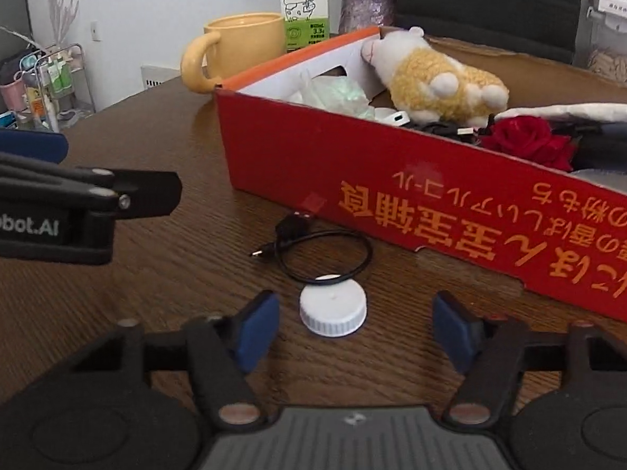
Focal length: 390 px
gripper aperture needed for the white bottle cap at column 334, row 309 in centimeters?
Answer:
The estimated width of the white bottle cap at column 334, row 309 is 2.9 centimetres.
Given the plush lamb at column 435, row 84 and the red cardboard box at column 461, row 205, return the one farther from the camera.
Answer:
Seen from the camera, of the plush lamb at column 435, row 84 and the red cardboard box at column 461, row 205 the further one is the plush lamb.
